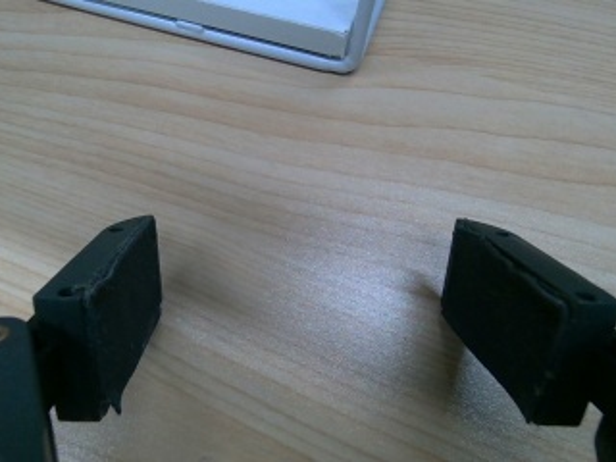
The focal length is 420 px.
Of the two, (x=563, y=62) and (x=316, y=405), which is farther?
(x=563, y=62)

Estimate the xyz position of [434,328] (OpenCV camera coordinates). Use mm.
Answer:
(31, 24, 106)

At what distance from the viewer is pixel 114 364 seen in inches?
2.66

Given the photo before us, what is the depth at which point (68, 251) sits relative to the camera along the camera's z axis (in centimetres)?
10.5

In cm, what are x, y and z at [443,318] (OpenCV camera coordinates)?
(3.3, 2.2, 10.7)

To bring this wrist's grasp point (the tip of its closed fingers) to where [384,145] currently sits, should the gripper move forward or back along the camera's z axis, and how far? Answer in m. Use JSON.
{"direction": "forward", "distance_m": 0.019}

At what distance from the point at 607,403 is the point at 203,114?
0.120m

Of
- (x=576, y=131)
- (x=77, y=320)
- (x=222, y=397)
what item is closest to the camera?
(x=77, y=320)

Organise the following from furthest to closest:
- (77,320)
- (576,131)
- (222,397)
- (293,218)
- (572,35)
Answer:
(572,35)
(576,131)
(293,218)
(222,397)
(77,320)

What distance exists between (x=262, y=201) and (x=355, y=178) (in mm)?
28

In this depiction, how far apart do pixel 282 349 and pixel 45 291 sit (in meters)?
0.055

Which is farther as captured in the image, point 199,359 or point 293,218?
point 293,218

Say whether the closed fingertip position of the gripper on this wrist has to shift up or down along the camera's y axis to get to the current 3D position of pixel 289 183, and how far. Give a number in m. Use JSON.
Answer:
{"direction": "up", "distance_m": 0.020}

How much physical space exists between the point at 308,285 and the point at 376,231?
2.5 centimetres

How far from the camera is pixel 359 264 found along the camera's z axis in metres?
0.112

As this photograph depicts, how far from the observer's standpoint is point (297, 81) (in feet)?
0.464

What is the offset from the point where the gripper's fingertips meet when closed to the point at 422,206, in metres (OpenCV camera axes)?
(0.034, -0.013, 0.010)

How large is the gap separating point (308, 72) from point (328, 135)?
1.12 inches

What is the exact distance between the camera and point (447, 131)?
5.37 inches

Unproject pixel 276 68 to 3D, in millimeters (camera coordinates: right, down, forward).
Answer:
(-11, -56, 144)

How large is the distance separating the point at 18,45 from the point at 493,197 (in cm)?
16.7

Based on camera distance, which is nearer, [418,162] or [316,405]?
[316,405]

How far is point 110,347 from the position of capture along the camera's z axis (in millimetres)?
66

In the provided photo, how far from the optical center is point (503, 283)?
7.7 cm

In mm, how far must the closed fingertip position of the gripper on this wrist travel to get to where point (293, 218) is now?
11

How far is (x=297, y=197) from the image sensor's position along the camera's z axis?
4.71 inches

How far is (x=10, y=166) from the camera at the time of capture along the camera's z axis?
4.57 inches
